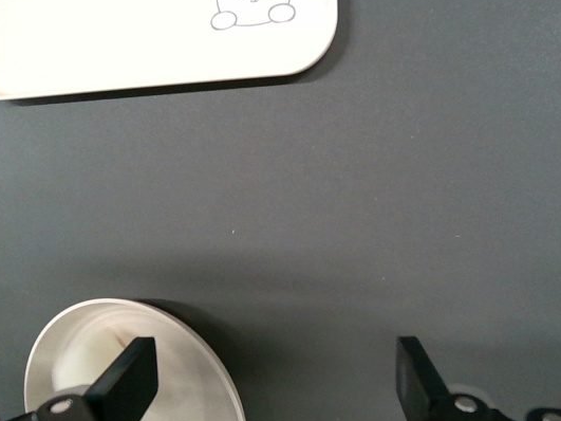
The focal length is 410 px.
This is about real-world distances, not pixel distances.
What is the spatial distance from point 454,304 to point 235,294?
0.497 feet

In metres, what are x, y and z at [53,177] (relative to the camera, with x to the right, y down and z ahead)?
(-0.185, -0.027, 0.338)

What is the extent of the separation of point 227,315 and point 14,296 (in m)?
0.20

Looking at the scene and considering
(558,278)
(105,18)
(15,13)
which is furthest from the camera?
(15,13)

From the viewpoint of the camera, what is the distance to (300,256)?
0.28 m

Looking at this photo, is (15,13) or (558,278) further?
(15,13)

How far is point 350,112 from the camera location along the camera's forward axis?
0.26m

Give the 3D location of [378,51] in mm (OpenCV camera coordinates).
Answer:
(61, -99, 251)

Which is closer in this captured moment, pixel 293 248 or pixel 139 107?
pixel 293 248

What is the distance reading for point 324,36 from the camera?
0.838ft

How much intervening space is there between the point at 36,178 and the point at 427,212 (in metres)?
0.31

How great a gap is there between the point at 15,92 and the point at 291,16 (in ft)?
0.77

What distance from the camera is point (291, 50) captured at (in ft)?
0.87

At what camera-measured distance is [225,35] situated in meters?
0.28

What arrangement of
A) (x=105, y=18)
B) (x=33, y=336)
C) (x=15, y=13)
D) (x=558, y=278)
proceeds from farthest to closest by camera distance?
1. (x=33, y=336)
2. (x=15, y=13)
3. (x=105, y=18)
4. (x=558, y=278)

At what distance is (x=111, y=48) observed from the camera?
30.5 centimetres

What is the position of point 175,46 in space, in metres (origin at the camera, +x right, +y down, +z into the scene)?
(-0.074, -0.116, 0.289)

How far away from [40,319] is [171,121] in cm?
21.5

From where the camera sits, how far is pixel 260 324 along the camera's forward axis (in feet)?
0.98

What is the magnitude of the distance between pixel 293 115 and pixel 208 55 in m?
0.07

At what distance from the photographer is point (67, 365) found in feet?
1.13

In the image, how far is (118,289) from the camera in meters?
0.33

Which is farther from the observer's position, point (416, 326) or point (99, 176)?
point (99, 176)
